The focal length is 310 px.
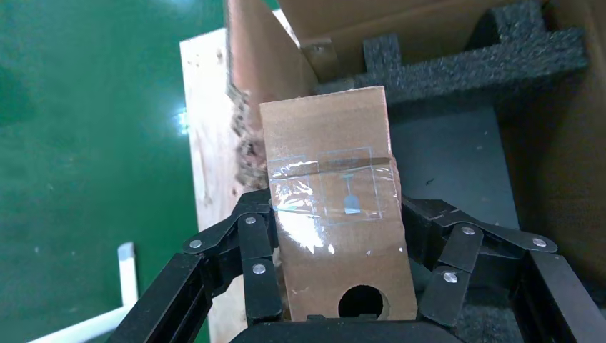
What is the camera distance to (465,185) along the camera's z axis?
1.431 ft

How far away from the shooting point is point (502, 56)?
30.8 cm

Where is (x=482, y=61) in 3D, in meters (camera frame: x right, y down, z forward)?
(0.181, -0.116, 0.313)

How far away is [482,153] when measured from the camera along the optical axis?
43.6cm

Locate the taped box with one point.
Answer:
(321, 143)

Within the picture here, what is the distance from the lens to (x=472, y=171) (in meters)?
0.436

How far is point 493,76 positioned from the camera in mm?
310

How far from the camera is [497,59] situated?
30.9cm

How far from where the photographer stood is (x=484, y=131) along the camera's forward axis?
0.437m

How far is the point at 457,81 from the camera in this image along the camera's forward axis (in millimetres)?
319

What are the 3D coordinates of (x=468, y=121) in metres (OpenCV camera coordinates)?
(0.235, -0.076, 0.441)
